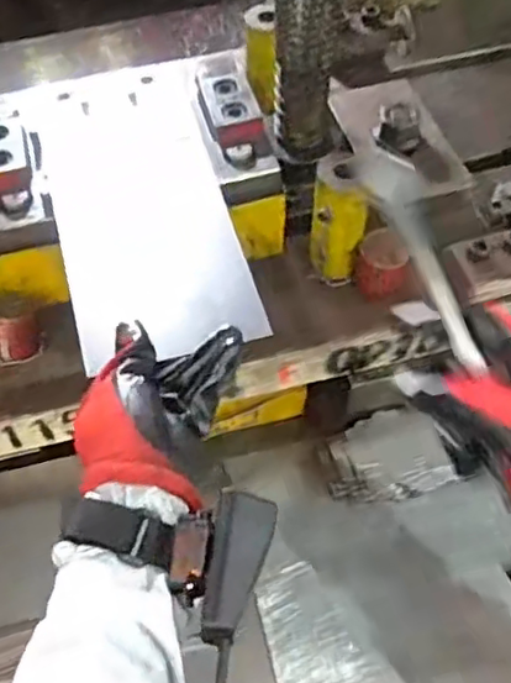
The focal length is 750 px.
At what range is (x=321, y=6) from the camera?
530 millimetres

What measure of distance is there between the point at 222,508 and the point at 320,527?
294 millimetres

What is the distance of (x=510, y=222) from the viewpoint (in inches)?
31.90

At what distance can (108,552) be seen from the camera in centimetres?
35.3

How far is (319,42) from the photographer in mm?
549

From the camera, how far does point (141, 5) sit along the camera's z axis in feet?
7.01

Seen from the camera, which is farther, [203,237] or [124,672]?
[203,237]

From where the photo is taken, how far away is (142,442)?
0.39 metres

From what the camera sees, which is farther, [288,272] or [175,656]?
[288,272]

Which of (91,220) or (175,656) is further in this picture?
(91,220)

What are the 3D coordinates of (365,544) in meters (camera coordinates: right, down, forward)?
(0.092, 0.172, 0.630)

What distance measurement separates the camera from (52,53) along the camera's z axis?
1414 mm

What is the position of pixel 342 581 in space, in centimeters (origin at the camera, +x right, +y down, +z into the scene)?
(7.2, 20.2, 62.3)

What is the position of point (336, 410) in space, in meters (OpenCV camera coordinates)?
(0.069, 0.061, 0.649)

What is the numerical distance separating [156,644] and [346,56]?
61.8 cm

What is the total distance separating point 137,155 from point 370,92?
0.860 ft

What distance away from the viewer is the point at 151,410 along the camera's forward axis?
0.40 m

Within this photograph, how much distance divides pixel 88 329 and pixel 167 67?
0.27 metres

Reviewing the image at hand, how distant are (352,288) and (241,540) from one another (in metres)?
0.29

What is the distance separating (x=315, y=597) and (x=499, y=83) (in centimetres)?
75.2

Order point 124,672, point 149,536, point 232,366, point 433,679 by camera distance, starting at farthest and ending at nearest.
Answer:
point 433,679, point 232,366, point 149,536, point 124,672

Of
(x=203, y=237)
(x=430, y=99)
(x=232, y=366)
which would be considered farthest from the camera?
(x=430, y=99)

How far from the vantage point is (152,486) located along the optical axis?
0.38 m
